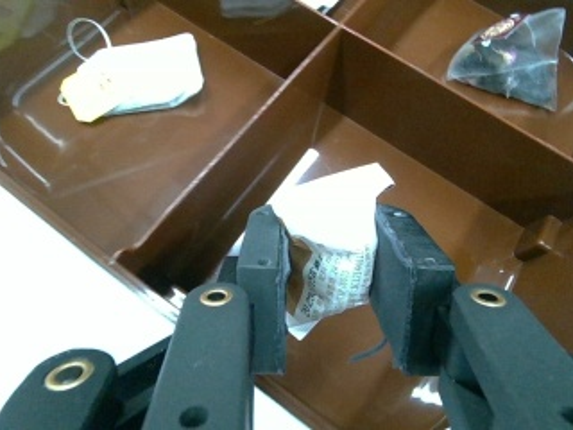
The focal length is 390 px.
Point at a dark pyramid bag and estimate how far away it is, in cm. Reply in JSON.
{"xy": [520, 58], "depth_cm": 19.4}
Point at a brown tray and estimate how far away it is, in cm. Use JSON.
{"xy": [416, 122], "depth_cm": 17.2}
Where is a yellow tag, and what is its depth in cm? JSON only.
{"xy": [92, 97], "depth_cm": 18.3}
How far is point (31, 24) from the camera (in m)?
0.18
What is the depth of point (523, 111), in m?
0.21
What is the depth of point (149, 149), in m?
0.18
